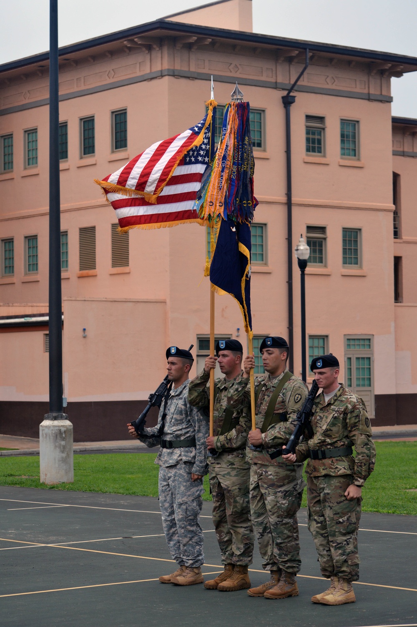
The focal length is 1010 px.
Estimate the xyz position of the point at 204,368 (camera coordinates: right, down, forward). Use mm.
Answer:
(-33, 514, 9492)

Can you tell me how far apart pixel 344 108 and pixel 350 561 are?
2909cm

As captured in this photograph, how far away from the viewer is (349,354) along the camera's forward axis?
116 ft

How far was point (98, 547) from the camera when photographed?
11656 millimetres

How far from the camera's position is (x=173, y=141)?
1148 centimetres

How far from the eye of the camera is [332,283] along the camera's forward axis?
35.2 m

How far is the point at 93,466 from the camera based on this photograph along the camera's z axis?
22.1 meters

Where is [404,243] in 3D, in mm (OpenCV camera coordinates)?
(7958, -2850, 41062)

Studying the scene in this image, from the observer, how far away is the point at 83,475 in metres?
20.1

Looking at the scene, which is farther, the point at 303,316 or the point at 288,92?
the point at 288,92

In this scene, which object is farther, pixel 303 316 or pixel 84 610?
pixel 303 316

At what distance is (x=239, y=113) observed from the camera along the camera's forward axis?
33.3 feet

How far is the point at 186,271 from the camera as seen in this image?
32125mm

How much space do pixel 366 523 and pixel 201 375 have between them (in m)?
4.94

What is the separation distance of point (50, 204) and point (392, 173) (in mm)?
23254

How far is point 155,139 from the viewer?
106ft

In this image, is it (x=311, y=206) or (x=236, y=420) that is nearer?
(x=236, y=420)

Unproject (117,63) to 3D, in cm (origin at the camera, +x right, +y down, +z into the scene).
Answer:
(-299, -826, 3341)

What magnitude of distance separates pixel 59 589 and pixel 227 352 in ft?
8.73

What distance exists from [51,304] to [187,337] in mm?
14106

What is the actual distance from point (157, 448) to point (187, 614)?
2057 cm

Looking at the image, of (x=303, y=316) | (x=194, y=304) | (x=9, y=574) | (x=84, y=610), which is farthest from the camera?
(x=194, y=304)

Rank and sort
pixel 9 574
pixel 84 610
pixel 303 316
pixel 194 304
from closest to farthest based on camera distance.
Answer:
1. pixel 84 610
2. pixel 9 574
3. pixel 303 316
4. pixel 194 304
